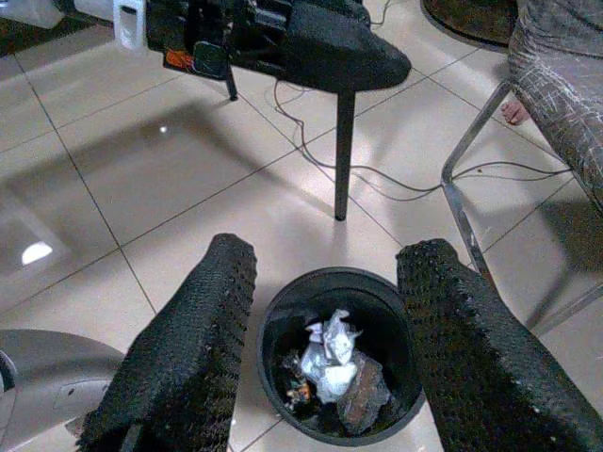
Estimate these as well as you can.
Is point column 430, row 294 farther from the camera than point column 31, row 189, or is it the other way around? point column 31, row 189
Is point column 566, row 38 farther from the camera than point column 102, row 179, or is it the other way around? point column 102, row 179
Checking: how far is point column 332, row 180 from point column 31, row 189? 81.2 cm
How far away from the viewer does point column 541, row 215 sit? 91.1 cm
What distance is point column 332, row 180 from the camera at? 99.5 cm
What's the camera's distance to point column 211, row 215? 95.0 cm
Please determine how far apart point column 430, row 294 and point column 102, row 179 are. 111.7 cm
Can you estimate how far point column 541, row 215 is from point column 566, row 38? 44.4 cm
